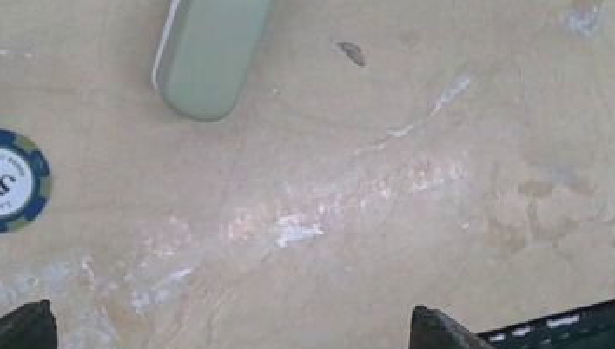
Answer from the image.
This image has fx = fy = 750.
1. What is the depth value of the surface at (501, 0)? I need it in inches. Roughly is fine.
13 in.
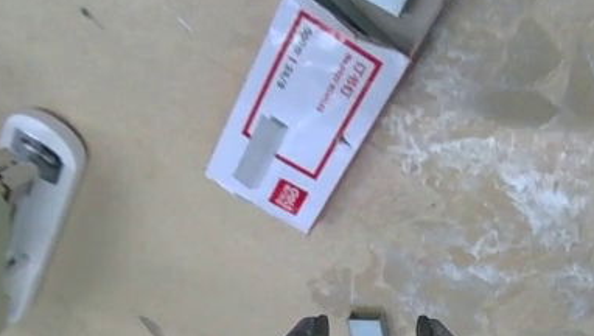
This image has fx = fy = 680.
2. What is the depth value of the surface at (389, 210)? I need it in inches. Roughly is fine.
8 in.
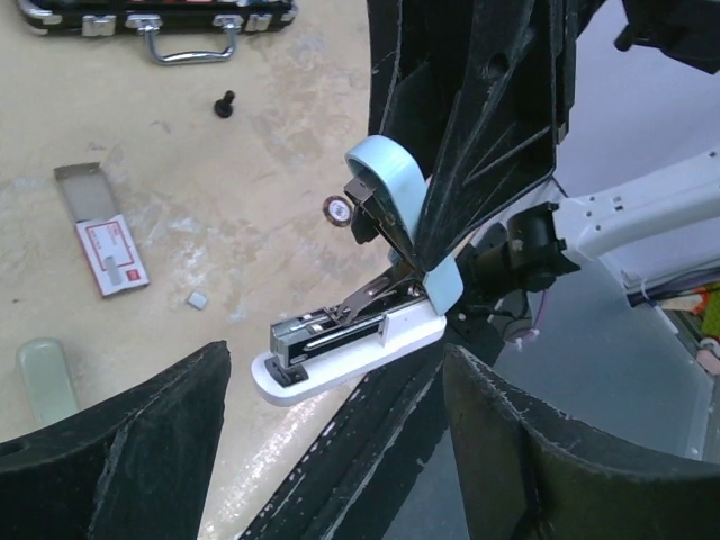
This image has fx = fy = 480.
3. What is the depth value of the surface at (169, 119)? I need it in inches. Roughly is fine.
20 in.
